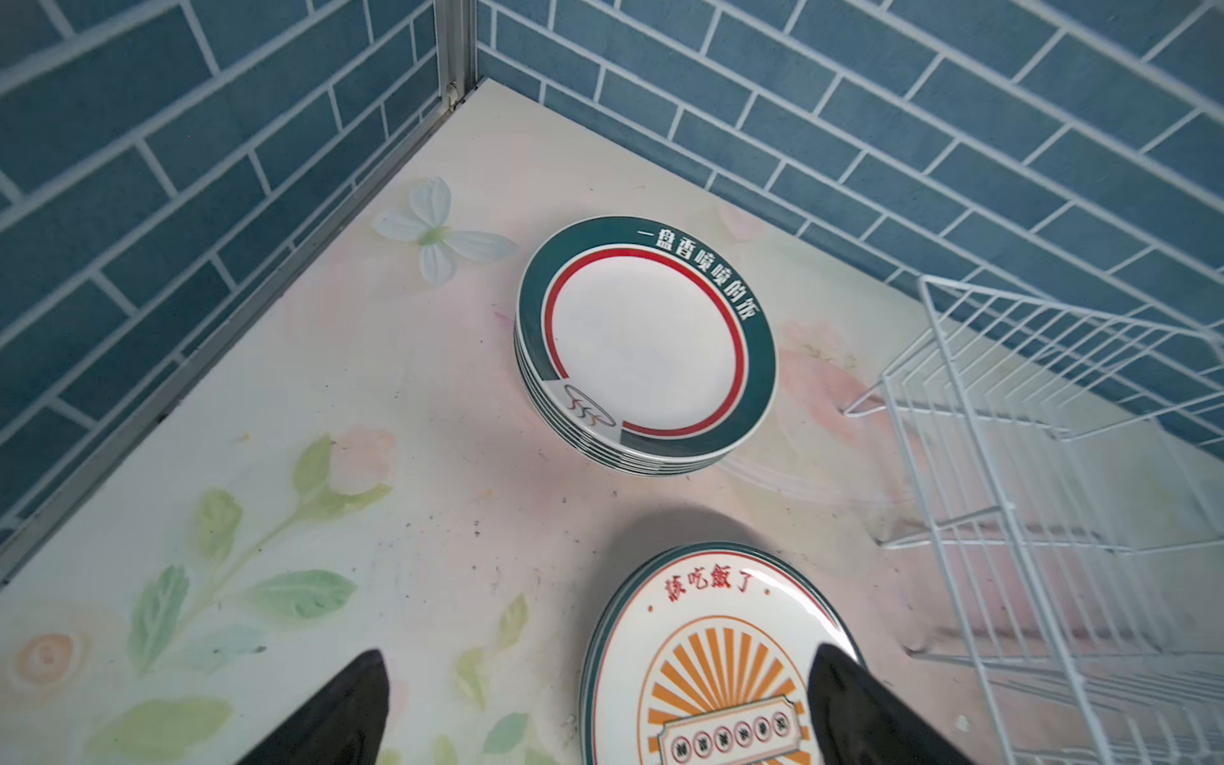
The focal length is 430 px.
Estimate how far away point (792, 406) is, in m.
0.387
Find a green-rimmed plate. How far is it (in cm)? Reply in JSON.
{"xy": [643, 325], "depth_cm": 34.6}
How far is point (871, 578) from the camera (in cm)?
33.6
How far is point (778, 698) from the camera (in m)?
0.266
